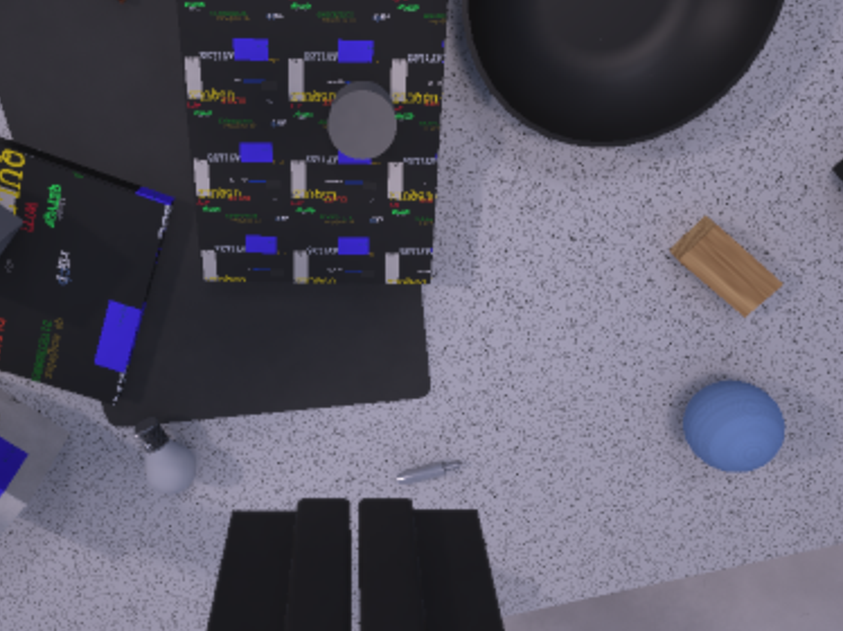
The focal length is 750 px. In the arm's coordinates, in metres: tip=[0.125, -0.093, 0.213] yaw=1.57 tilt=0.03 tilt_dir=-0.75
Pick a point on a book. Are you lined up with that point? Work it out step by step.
Book: pixel (282, 75)
Spot straight below the gripper: (364, 108)
Error right in the image ≈ -0.041 m
Error up in the image ≈ 0.011 m
Image right, in the arm's axes = (cos(yaw), sin(yaw)) = (cos(1.57), sin(1.57)) = (0.001, 1.000)
Image up, in the arm's axes = (-sin(yaw), cos(yaw)) = (-1.000, 0.001)
Move = error right · image right + error up · image up = -0.041 · (0.001, 1.000) + 0.011 · (-1.000, 0.001) = (-0.011, -0.041) m
Target = tip + move = (0.125, -0.093) + (-0.011, -0.041) = (0.114, -0.134) m
Length of the move = √((-0.011)² + (-0.041)²) = 0.042 m
Lined up (within 0.02 m)? 0.042 ≥ 0.02, so no
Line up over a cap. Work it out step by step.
Cap: pixel (361, 120)
Spot straight below the gripper: (364, 108)
Error right in the image ≈ -0.001 m
Error up in the image ≈ -0.006 m
Image right, in the arm's axes = (cos(yaw), sin(yaw)) = (cos(1.57), sin(1.57)) = (0.001, 1.000)
Image up, in the arm's axes = (-sin(yaw), cos(yaw)) = (-1.000, 0.001)
Move = error right · image right + error up · image up = -0.001 · (0.001, 1.000) + (-0.006) · (-1.000, 0.001) = (0.006, -0.001) m
Target = tip + move = (0.125, -0.093) + (0.006, -0.001) = (0.131, -0.094) m
Length of the move = √(0.006² + (-0.001)²) = 0.006 m
Lined up already (within 0.02 m)? 0.006 < 0.02, so yes
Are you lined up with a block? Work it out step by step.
Block: pixel (724, 267)
Spot straight below the gripper: (364, 108)
Error right in the image ≈ 0.207 m
Error up in the image ≈ -0.097 m
Image right, in the arm's axes = (cos(yaw), sin(yaw)) = (cos(1.57), sin(1.57)) = (0.001, 1.000)
Image up, in the arm's axes = (-sin(yaw), cos(yaw)) = (-1.000, 0.001)
Move = error right · image right + error up · image up = 0.207 · (0.001, 1.000) + (-0.097) · (-1.000, 0.001) = (0.097, 0.207) m
Target = tip + move = (0.125, -0.093) + (0.097, 0.207) = (0.222, 0.114) m
Length of the move = √(0.097² + 0.207²) = 0.229 m
Lined up (within 0.02 m)? 0.229 ≥ 0.02, so no
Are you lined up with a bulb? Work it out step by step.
Bulb: pixel (165, 458)
Spot straight below the gripper: (364, 108)
Error right in the image ≈ -0.129 m
Error up in the image ≈ -0.228 m
Image right, in the arm's axes = (cos(yaw), sin(yaw)) = (cos(1.57), sin(1.57)) = (0.001, 1.000)
Image up, in the arm's axes = (-sin(yaw), cos(yaw)) = (-1.000, 0.001)
Move = error right · image right + error up · image up = -0.129 · (0.001, 1.000) + (-0.228) · (-1.000, 0.001) = (0.228, -0.129) m
Target = tip + move = (0.125, -0.093) + (0.228, -0.129) = (0.353, -0.222) m
Length of the move = √(0.228² + (-0.129)²) = 0.262 m
Lined up (within 0.02 m)? 0.262 ≥ 0.02, so no
